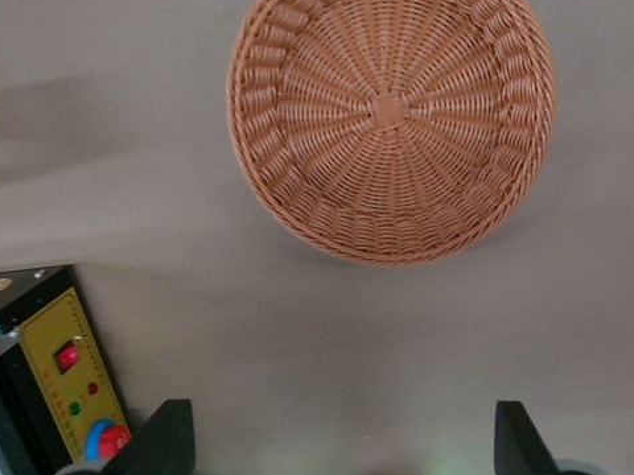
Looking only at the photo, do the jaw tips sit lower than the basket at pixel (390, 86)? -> yes
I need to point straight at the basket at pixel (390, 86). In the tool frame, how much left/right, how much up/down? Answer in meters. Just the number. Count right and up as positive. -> 0.018, 0.147
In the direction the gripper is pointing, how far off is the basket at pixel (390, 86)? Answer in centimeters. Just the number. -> 35.3
